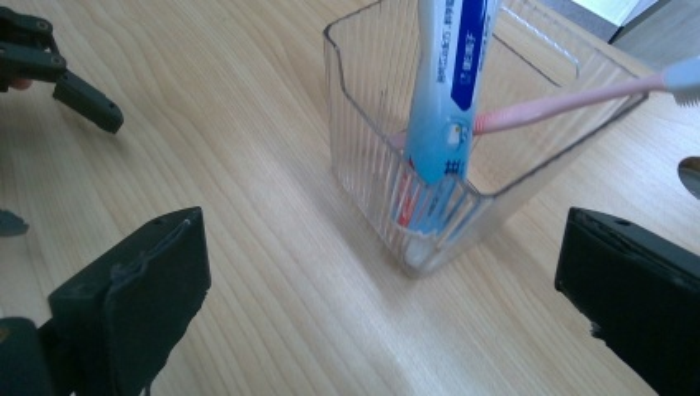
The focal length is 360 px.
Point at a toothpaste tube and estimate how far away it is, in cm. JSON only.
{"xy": [456, 20], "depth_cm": 15.6}
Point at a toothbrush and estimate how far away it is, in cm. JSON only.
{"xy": [677, 80], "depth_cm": 14.4}
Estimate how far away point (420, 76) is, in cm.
17.0
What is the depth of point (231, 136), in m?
0.264
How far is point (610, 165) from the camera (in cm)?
26.9
